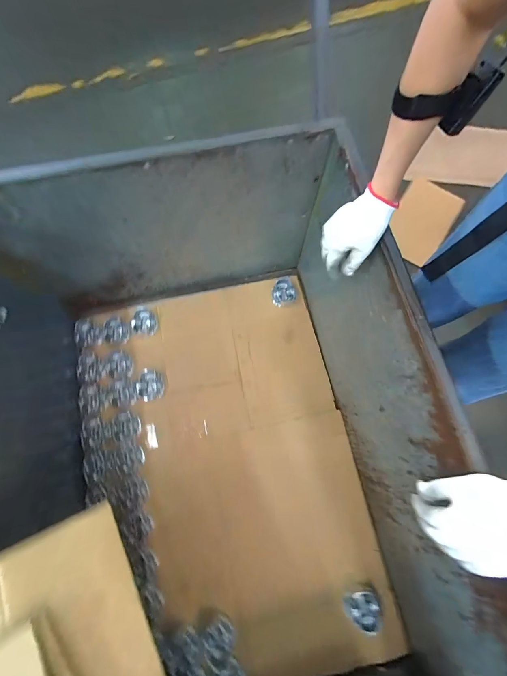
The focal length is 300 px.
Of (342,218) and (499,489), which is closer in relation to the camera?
(499,489)

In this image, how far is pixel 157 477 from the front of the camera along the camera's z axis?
80.7cm

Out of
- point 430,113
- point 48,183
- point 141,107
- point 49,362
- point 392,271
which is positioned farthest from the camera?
point 141,107

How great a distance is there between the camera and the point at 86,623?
1.204 ft

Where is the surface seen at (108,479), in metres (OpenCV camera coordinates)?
(-0.383, 0.375, 0.783)

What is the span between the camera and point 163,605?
709 mm

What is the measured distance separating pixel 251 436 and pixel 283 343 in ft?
0.984

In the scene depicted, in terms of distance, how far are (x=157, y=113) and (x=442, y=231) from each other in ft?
4.514

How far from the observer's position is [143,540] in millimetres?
755

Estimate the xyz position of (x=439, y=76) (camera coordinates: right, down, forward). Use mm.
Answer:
(205, -288, 325)

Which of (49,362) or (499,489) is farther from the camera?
(49,362)

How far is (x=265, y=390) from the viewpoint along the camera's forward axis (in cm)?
89.6

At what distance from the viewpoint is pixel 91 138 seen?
53.65 inches

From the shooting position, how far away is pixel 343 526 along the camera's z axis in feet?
2.577

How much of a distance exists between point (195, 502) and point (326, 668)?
0.484 m

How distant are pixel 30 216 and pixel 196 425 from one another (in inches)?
24.61

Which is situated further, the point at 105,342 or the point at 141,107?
the point at 141,107

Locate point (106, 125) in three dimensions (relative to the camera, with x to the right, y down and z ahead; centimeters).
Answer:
(-66.3, -96.0, 133.5)

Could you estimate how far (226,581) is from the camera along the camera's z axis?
0.749 m

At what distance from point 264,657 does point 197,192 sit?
1064mm

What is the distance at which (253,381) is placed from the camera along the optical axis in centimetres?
90.6

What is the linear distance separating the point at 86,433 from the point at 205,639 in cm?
57.7

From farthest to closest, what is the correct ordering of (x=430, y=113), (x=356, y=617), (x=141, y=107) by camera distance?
(x=141, y=107) > (x=356, y=617) > (x=430, y=113)
